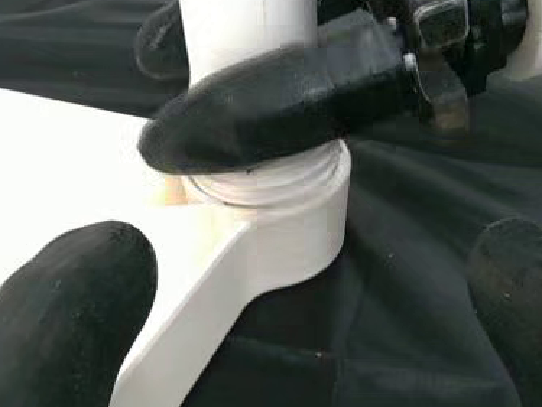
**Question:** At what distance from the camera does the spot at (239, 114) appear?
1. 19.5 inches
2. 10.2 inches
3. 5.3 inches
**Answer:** 3

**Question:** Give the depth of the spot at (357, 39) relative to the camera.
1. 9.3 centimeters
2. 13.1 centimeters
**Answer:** 2

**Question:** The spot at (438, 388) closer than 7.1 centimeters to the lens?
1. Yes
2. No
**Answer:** 2

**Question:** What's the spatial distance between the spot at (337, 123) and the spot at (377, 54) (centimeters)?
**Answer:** 1.8 centimeters.

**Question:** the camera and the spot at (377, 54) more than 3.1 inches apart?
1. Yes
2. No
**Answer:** 1

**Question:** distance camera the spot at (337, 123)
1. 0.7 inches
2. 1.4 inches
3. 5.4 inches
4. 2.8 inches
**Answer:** 3

